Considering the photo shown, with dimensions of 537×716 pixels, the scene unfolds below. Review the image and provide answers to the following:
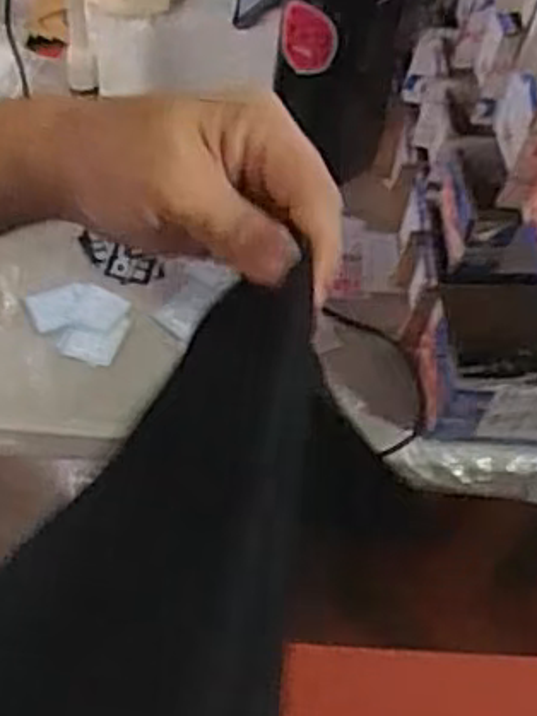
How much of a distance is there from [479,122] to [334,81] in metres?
0.30

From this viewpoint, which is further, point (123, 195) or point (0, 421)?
point (0, 421)

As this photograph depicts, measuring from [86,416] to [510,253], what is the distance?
0.33m

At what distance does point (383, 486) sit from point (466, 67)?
0.77 meters

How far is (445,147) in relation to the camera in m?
0.73

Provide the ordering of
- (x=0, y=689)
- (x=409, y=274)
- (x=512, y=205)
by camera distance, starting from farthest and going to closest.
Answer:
(x=409, y=274)
(x=512, y=205)
(x=0, y=689)

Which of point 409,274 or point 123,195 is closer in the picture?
point 123,195

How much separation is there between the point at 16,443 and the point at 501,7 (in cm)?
46.2

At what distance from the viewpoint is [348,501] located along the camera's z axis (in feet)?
4.65

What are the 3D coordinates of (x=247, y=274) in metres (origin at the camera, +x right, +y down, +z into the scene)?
(-0.008, -0.030, 0.356)

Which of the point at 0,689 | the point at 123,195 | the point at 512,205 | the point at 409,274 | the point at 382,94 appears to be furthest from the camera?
the point at 382,94

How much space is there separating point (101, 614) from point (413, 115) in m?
0.50

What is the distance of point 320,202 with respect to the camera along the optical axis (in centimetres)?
35.5

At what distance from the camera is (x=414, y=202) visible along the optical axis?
2.580ft

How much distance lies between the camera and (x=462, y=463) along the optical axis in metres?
0.76

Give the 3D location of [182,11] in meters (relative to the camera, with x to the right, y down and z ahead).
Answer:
(-0.075, -0.303, 0.853)

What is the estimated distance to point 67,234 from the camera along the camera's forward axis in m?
0.85

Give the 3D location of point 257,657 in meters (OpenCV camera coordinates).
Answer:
(-0.007, 0.153, 0.534)

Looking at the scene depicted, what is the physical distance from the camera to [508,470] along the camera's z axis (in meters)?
0.77

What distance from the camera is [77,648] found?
0.53 metres

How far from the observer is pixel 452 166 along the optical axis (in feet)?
2.41

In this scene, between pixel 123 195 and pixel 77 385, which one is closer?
pixel 123 195

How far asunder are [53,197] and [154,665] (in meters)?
0.27
